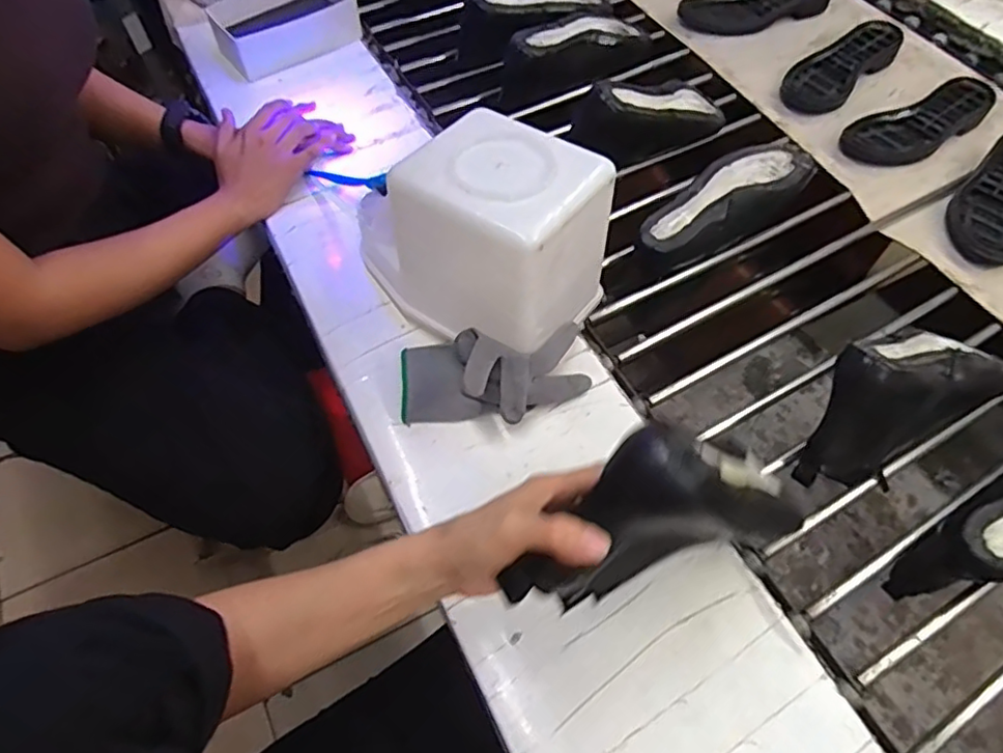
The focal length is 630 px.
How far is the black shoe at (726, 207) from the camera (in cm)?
72.5
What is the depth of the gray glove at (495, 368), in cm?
56.6
